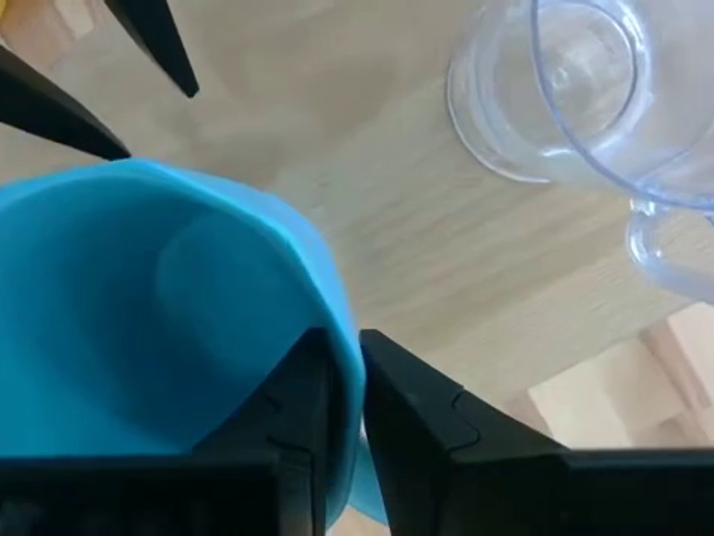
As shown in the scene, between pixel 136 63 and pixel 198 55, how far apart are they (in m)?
0.02

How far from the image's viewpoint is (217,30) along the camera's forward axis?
166mm

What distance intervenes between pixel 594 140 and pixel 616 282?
0.05m

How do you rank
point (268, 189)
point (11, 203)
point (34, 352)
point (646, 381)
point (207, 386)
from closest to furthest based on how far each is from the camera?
point (11, 203) < point (34, 352) < point (207, 386) < point (268, 189) < point (646, 381)

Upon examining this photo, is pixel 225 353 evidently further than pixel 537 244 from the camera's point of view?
No

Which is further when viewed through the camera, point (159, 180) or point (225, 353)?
point (225, 353)

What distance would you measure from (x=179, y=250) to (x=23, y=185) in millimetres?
73

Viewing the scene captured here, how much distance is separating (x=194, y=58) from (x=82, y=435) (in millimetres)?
128

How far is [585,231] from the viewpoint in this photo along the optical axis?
18.1cm

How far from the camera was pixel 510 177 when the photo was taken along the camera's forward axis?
177 mm

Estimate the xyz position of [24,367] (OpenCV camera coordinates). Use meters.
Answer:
(-0.082, 0.024, 0.111)

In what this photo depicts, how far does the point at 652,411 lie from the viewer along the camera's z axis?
35.3 cm

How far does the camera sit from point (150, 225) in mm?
138

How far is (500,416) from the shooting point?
0.07 meters

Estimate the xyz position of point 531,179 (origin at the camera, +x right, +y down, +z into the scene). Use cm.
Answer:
(6.1, -3.1, 17.7)

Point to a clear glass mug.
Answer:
[579, 90]

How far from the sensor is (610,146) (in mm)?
176

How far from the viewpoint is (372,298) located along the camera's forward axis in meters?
0.18
